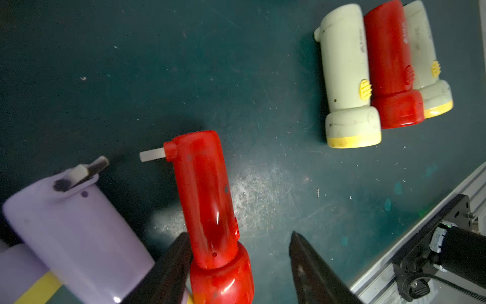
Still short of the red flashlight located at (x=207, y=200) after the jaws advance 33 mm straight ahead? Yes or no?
No
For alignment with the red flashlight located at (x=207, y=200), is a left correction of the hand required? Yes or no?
Yes
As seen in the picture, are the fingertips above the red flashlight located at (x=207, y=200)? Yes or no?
No
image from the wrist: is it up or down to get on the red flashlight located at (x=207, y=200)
up
